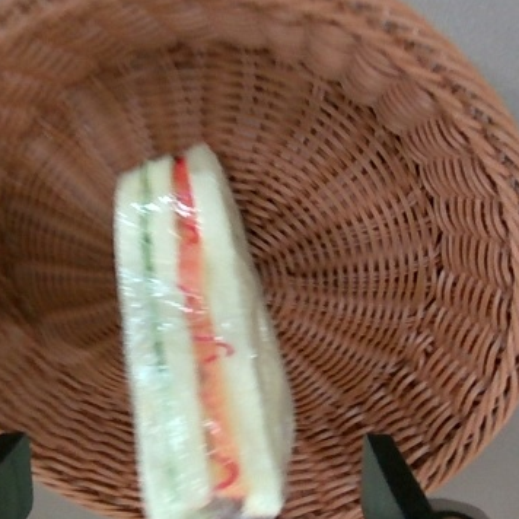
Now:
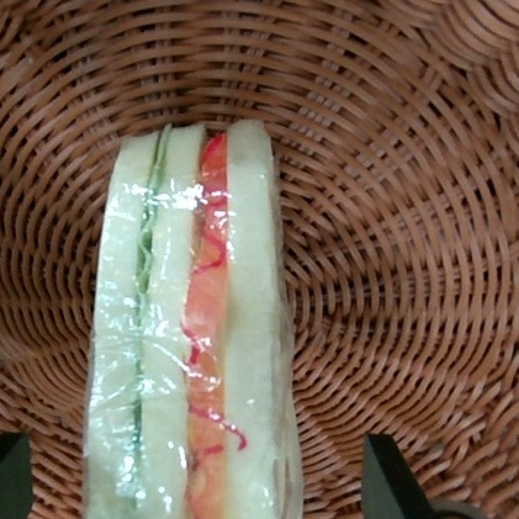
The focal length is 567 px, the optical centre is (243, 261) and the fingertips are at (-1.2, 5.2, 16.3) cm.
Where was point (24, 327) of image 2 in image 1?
[74, 332]
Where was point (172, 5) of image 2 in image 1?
[135, 79]
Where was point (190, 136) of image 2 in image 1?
[162, 164]
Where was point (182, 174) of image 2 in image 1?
[161, 188]
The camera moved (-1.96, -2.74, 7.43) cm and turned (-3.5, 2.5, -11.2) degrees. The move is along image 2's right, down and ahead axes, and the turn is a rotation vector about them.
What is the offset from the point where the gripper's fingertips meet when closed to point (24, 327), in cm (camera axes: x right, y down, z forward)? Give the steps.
Match in image 1: (74, 332)
Lens distortion: small
Corrected for the turn = (74, 332) rotated by (3.5, -2.5, 11.2) degrees = (40, 261)
Shift in y = 261 - 327 = -66 px
Pixels from centre = 261 - 261 = 0 px
Depth = (focal length * move down - pixels from centre * move ahead) / shift = (567 * (-2.74) - 0 * 7.43) / (-66) = (-1553.58 - 0) / (-66) = -1553.58 / (-66) = 23.5 cm
Right of the camera = (x - centre x) * depth / focal length = (24 - 243) * 23.5 / 567 = -9.1 cm
Down from the camera = (y - centre y) * depth / focal length = (327 - 261) * 23.5 / 567 = 2.7 cm
Offset = (right, down, depth) - fingertips = (-9.1, 2.7, 23.5) - (-1.2, 5.2, 16.3) = (-7.9, -2.5, 7.2) cm
Between the fingers? no
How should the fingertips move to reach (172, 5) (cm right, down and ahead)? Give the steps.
Match in image 1: (135, 79)
Lens distortion: small
Corrected for the turn = (135, 79) rotated by (3.5, -2.5, 11.2) degrees = (149, 18)
Shift in x = 149 - 172 = -23 px
Pixels from centre = 149 - 243 = -94 px
Depth = (focal length * move right - pixels from centre * move ahead) / shift = (567 * (-1.96) - (-94) * 7.43) / (-23) = (-1111.32 - (-698.42)) / (-23) = -412.9 / (-23) = 18.0 cm
Right of the camera = (x - centre x) * depth / focal length = (172 - 243) * 18.0 / 567 = -2.3 cm
Down from the camera = (y - centre y) * depth / focal length = (5 - 261) * 18.0 / 567 = -8.1 cm
Offset = (right, down, depth) - fingertips = (-2.3, -8.1, 18.0) - (-1.2, 5.2, 16.3) = (-1.1, -13.3, 1.7) cm
Between the fingers? no
